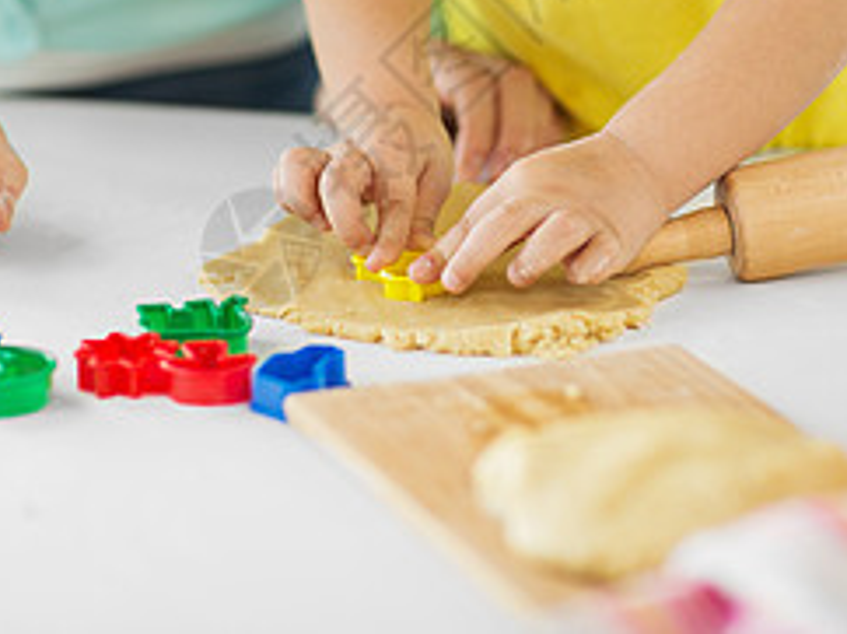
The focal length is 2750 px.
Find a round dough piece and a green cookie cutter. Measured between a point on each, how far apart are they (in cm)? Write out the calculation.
Round dough piece: at (439, 320), depth ~ 123.7 cm
Green cookie cutter: at (201, 320), depth ~ 122.0 cm
Difference across the image ~ 10.6 cm
Depth difference = 123.7 - 122.0 = 1.7 cm
Straight-line distance = sqrt(difference across the image**2 + depth difference**2) = sqrt(10.6**2 + 1.7**2) = 10.7 cm
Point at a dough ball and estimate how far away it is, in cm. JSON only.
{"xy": [645, 481], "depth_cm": 98.0}
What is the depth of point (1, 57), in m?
1.716
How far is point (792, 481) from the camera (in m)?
0.991
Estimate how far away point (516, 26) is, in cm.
162.9
